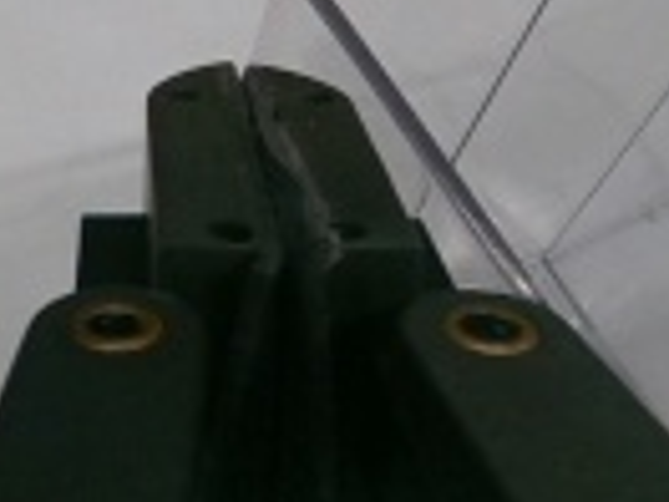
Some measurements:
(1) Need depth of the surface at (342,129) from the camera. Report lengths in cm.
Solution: Somewhere near 10.0 cm.
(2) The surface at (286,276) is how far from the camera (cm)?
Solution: 8.7 cm.
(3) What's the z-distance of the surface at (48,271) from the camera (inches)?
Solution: About 7.4 in.
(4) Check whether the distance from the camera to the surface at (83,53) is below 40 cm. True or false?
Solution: true
